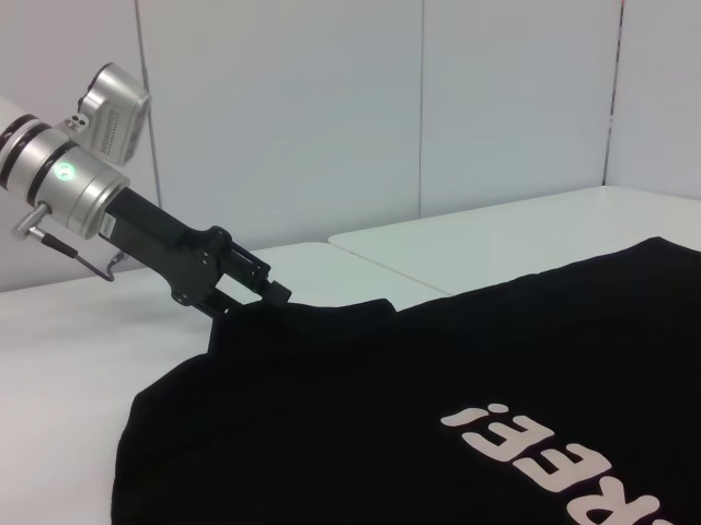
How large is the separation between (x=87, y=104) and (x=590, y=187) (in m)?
0.926

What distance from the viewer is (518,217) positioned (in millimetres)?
1026

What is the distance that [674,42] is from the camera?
1066 millimetres

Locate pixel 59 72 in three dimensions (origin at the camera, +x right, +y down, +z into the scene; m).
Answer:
(-0.323, -0.208, 0.727)

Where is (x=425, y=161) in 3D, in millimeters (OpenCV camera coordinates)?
(104, -158, 1014)

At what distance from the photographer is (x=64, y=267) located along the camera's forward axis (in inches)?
30.61

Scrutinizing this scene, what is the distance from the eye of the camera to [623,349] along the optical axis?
556mm

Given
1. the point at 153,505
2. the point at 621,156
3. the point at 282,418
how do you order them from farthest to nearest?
the point at 621,156 → the point at 282,418 → the point at 153,505

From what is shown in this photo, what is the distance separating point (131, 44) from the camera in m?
0.757

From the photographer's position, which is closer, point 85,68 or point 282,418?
point 282,418

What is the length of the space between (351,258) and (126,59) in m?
0.346

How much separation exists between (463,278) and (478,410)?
0.297 m

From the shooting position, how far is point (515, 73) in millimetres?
1055

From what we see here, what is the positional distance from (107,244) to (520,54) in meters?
0.682

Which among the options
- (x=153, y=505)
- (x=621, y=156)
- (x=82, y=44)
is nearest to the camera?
(x=153, y=505)

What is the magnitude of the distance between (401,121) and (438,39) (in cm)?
12.8

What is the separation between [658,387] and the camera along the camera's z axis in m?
0.492

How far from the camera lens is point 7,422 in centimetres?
46.9

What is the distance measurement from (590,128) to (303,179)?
1.840 ft

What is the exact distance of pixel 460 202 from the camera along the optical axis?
1.074 meters

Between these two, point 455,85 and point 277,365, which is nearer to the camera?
point 277,365

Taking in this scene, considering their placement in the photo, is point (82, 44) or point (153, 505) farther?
point (82, 44)

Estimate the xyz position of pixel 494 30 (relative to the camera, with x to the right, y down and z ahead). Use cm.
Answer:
(20.7, -35.5, 101.0)
